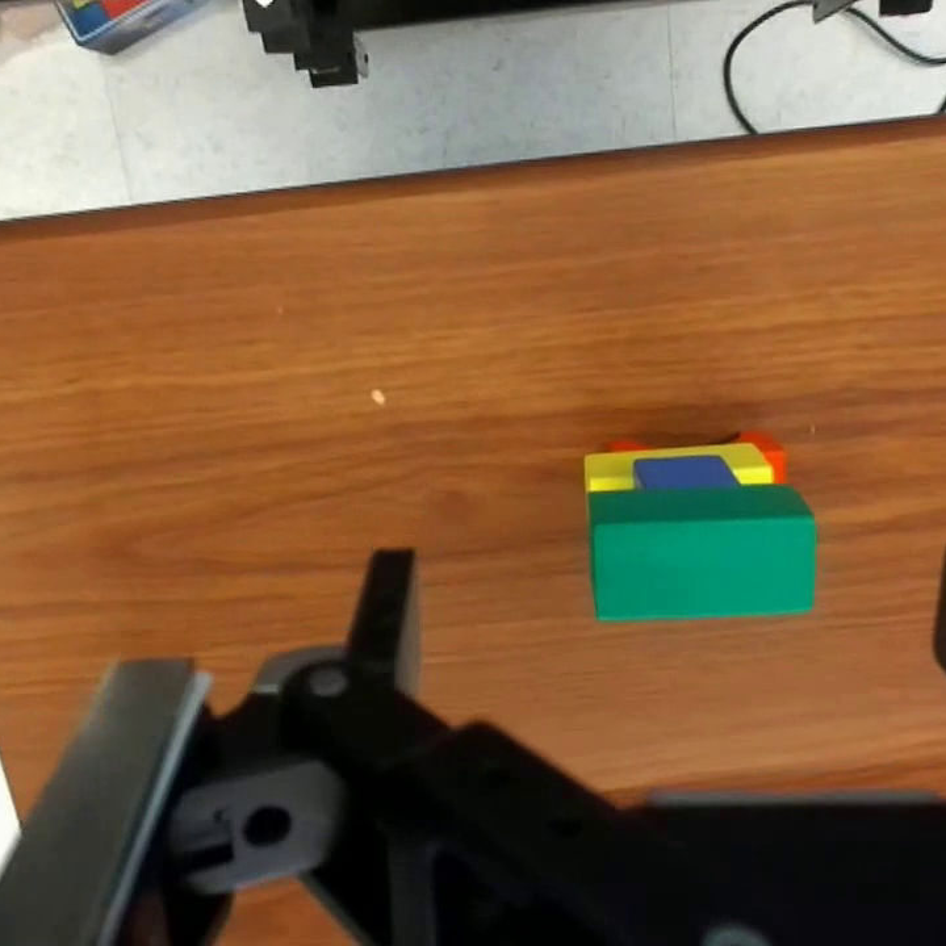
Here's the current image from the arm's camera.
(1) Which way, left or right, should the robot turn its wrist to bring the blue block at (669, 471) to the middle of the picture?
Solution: right
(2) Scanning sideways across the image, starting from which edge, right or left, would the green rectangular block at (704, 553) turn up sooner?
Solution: right
